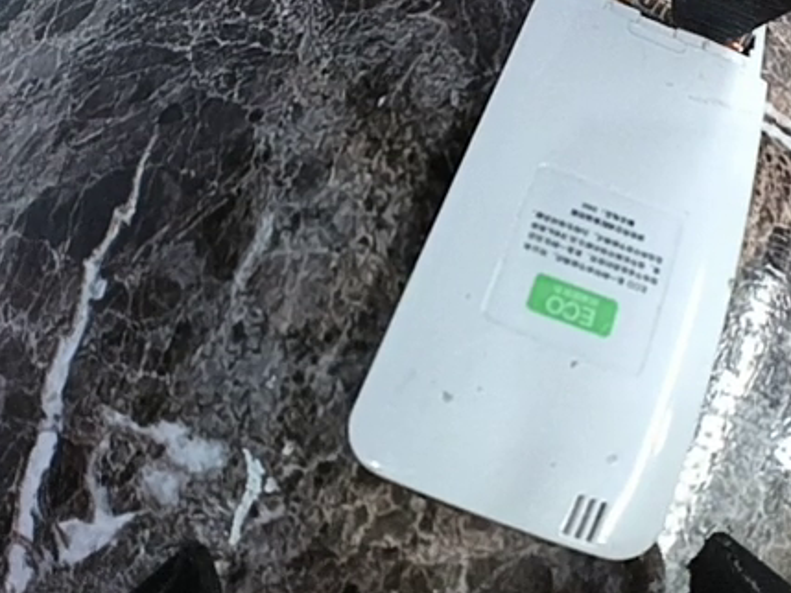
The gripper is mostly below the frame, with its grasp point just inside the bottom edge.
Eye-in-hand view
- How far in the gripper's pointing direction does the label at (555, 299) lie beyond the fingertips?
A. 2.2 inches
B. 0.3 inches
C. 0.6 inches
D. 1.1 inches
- D
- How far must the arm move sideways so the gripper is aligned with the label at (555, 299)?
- Right: 0.6 inches.
